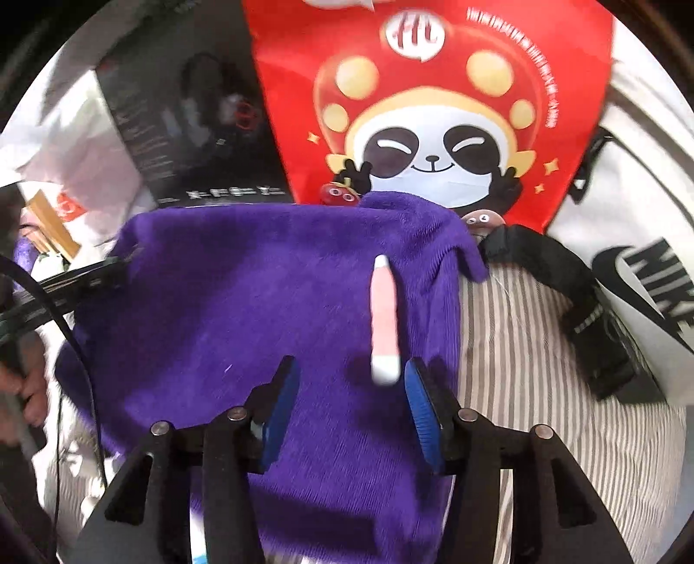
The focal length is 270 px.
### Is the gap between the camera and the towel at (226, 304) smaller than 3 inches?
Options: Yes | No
No

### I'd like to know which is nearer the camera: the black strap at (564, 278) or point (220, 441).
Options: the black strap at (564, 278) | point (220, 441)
point (220, 441)

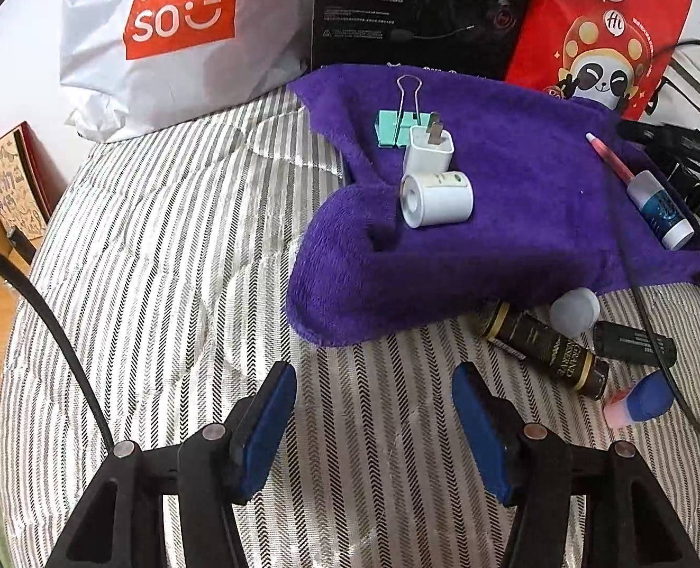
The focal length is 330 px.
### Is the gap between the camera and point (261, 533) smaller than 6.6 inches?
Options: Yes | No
Yes

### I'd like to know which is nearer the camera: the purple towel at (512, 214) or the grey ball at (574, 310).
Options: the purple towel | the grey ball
the grey ball

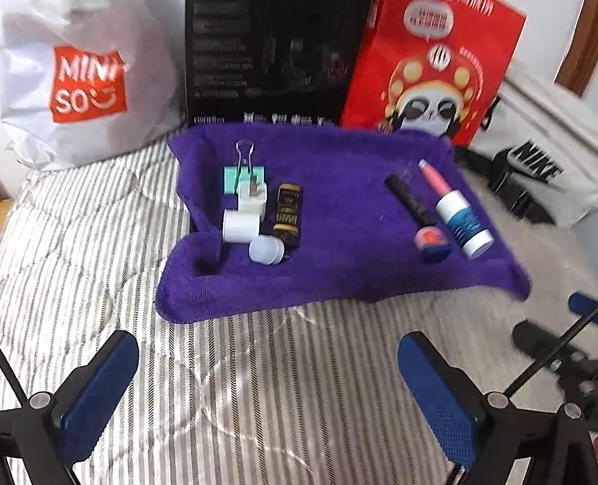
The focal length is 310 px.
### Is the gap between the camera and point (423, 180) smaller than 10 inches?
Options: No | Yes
No

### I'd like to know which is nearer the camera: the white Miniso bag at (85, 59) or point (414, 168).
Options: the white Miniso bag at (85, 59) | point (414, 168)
the white Miniso bag at (85, 59)

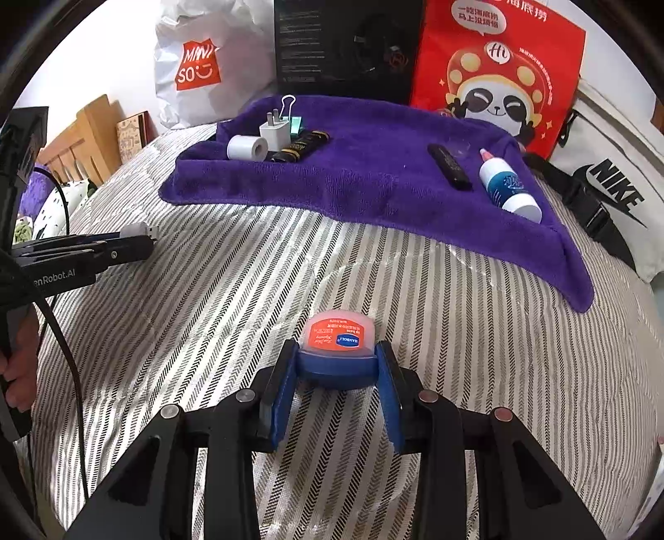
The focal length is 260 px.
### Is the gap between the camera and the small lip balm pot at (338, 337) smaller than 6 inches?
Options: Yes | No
Yes

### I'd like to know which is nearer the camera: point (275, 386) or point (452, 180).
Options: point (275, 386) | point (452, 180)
point (275, 386)

